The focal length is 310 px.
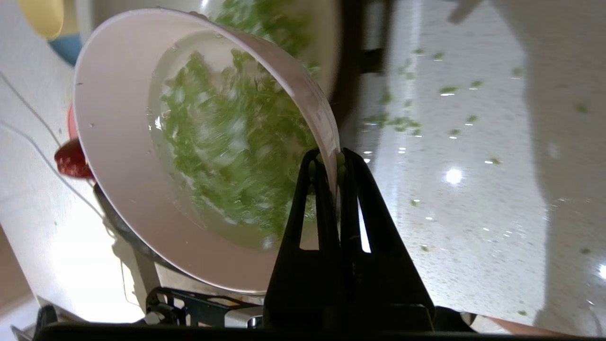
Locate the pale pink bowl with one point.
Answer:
(123,142)

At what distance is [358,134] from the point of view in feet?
1.22

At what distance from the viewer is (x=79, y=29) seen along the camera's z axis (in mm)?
474
